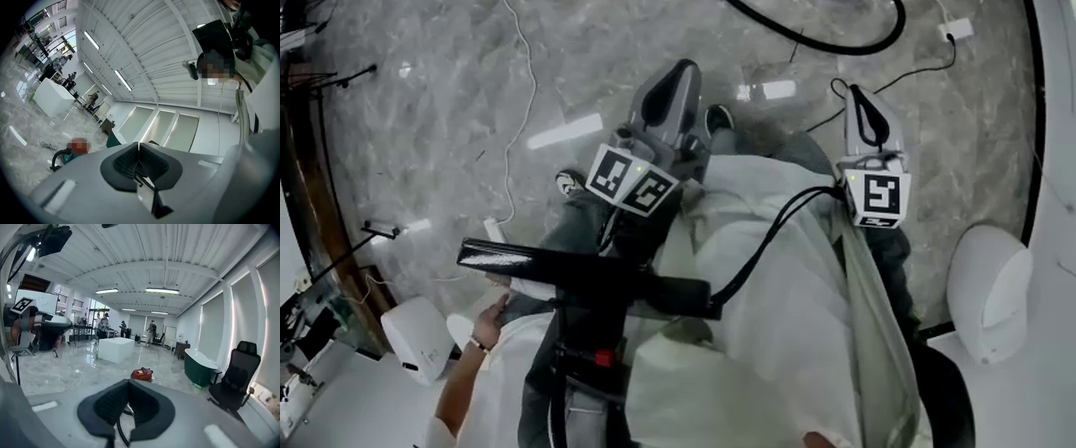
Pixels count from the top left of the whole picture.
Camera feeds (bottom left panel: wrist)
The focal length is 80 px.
Checking: how far is the white table @ <115, 348> from my camera right now?
Around 1.93 m.

Are the camera and the spot at <70, 286> separated by more than 5.8 m?
nope

Who's closer to the camera, the spot at <68, 368> or the spot at <92, 270>?
The spot at <68, 368> is nearer.

From the camera, how far is the spot at <106, 328>?
Somewhere near 3.20 m.

Need depth of the green tub @ <200, 365> from the camera.
The camera is 1.42 m from the green tub @ <200, 365>.

Of the spot at <141, 288> and the spot at <160, 270>, which has the smaller depth?
The spot at <160, 270> is closer.

